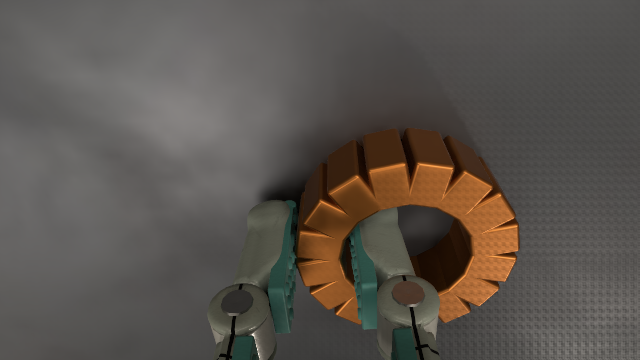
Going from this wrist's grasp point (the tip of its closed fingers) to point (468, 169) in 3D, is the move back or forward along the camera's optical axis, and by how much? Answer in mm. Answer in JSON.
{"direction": "back", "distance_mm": 19}

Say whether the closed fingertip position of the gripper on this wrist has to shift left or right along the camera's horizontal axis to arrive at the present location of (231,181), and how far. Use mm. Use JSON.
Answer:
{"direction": "left", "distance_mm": 26}

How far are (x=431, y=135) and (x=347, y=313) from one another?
54 millimetres

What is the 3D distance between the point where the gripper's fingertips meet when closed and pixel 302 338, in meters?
0.057

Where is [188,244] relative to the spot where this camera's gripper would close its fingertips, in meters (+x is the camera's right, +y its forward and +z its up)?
(-0.041, 0.018, -0.002)

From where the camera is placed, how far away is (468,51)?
102mm

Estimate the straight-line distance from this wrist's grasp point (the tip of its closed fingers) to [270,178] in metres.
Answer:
0.023

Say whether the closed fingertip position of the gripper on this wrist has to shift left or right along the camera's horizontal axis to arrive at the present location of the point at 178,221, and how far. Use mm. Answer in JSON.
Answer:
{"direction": "left", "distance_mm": 43}

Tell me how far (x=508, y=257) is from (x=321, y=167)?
0.172 ft

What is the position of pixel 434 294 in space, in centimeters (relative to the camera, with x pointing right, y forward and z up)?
(2.4, 9.2, -2.4)

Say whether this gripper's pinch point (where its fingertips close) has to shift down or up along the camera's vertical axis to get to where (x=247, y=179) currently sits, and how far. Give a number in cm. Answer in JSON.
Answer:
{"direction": "up", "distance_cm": 1.8}

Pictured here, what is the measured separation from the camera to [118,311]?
154 mm

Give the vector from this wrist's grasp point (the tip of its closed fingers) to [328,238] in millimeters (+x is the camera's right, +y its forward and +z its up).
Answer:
(1, -9, 3)

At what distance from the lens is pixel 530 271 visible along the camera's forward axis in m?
0.138

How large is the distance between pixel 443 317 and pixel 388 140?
0.176 ft

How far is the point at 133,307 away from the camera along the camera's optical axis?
0.153 metres

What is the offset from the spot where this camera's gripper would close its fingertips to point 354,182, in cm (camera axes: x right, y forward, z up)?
(0.7, -1.8, 1.7)

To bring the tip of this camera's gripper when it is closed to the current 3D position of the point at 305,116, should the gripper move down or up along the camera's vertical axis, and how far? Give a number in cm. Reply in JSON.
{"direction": "up", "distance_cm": 3.4}

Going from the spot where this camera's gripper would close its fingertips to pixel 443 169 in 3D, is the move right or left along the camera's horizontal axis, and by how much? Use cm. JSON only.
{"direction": "right", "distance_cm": 2.6}

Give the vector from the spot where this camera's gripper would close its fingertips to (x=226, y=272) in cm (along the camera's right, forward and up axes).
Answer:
(-3.1, 2.4, -1.2)
